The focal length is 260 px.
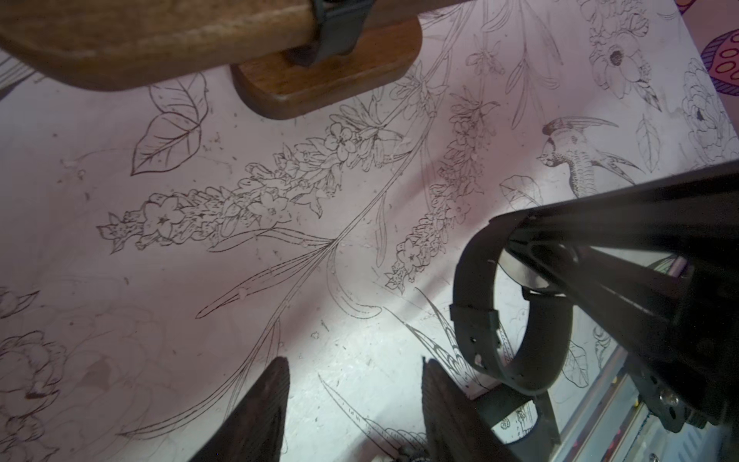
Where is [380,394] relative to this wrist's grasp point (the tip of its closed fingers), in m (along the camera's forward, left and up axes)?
(0.065, -0.014, -0.047)

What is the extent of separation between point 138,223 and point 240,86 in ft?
0.282

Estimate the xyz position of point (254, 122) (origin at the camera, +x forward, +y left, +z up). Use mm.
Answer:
(155, 62, 58)

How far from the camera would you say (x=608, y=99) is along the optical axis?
0.265 m

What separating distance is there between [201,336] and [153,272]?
0.039 metres

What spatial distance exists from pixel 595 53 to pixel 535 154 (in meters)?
0.147

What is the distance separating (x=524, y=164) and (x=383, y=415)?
210 millimetres

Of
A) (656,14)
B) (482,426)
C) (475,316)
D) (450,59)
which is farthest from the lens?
(656,14)

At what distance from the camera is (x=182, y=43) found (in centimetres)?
7.5

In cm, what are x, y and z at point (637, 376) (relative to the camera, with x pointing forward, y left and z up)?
(22.6, -24.4, -12.2)

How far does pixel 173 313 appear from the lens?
13.2 centimetres

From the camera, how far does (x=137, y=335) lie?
0.416 ft

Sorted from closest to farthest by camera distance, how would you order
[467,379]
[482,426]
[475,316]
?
[482,426] < [475,316] < [467,379]

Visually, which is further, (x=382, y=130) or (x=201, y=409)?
(x=382, y=130)

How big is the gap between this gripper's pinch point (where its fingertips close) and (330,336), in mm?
63

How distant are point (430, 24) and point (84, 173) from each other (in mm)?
242

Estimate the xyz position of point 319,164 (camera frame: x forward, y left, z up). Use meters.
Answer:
(0.165, 0.024, 0.036)

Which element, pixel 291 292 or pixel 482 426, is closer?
pixel 482 426

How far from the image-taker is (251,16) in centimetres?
7.9

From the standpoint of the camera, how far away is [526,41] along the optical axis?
0.777 ft

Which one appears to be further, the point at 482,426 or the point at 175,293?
the point at 175,293

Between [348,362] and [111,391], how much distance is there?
11.5 centimetres

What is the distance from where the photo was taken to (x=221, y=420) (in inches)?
5.26

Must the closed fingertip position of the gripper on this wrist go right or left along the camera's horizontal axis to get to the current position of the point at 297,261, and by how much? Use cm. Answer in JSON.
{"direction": "left", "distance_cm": 3.6}

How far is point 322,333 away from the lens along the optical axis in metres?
0.154

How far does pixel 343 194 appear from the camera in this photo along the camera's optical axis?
0.548 ft

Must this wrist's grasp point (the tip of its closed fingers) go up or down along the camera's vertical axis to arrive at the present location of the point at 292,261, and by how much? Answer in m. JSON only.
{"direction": "up", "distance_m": 0.031}
